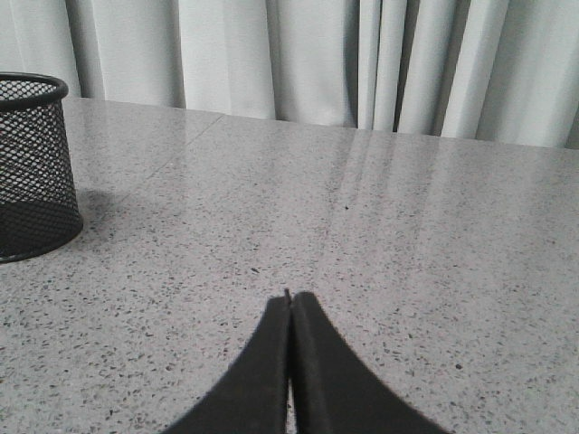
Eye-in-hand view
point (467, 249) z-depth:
32cm
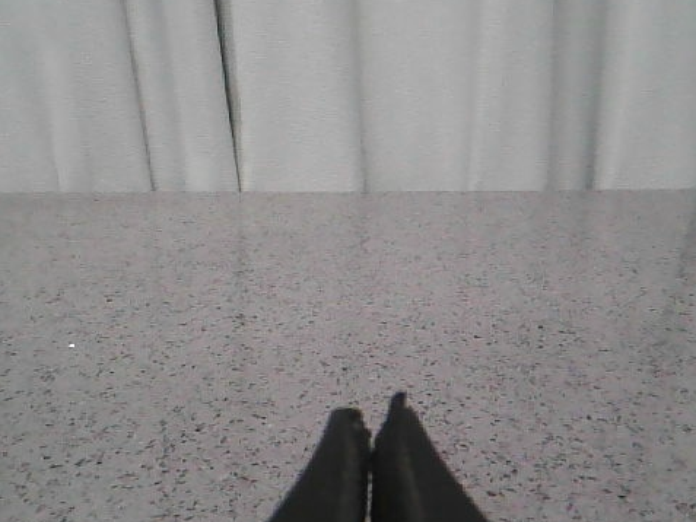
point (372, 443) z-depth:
11cm
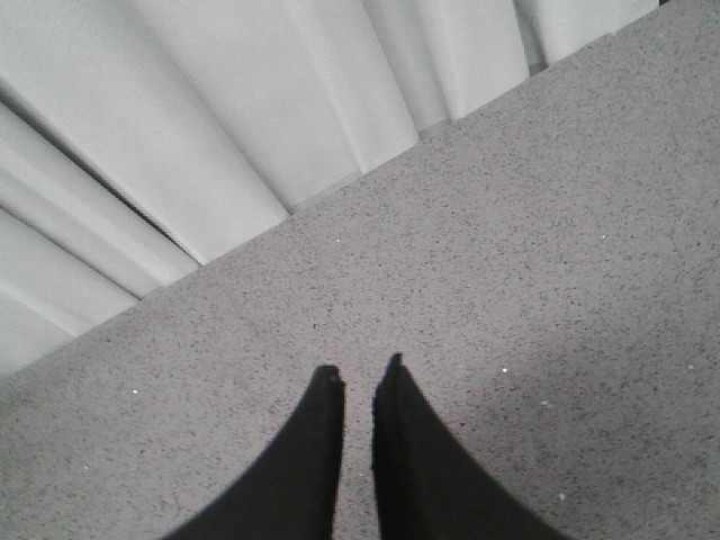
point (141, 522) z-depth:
44cm
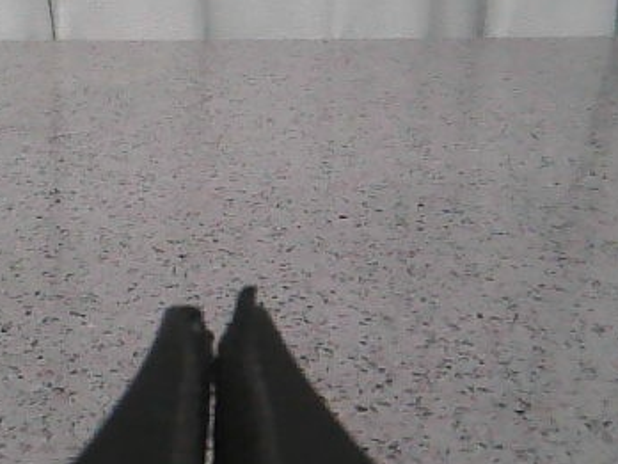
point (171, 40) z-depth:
59cm
